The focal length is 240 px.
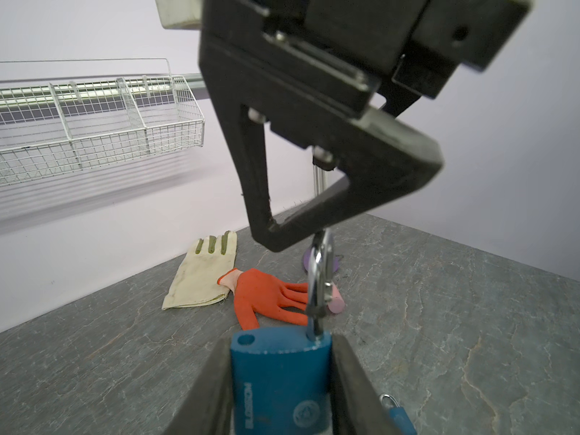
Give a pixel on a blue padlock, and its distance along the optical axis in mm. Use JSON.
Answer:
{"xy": [277, 380], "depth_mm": 84}

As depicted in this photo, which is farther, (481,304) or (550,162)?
(550,162)

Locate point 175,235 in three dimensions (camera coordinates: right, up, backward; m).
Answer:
(-0.311, -0.046, -0.645)

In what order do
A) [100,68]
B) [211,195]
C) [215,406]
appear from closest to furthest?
[215,406] < [100,68] < [211,195]

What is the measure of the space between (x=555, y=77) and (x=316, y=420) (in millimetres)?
626

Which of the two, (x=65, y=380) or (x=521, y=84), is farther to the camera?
(x=521, y=84)

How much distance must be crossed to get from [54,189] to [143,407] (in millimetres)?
446

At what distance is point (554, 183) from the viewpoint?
1.535 feet

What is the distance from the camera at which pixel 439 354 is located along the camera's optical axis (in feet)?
1.118

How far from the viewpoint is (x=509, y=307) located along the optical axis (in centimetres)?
40.1

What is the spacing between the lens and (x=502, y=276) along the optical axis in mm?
460

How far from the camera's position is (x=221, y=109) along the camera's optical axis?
0.067 meters

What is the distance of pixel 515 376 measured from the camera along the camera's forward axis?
31.0 cm

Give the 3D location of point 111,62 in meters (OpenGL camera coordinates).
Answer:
(-0.357, 0.289, -0.463)

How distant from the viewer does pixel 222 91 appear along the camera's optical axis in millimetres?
63

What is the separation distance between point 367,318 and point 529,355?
0.643 feet

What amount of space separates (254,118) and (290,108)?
1.3cm

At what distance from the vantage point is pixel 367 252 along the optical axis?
22.31 inches
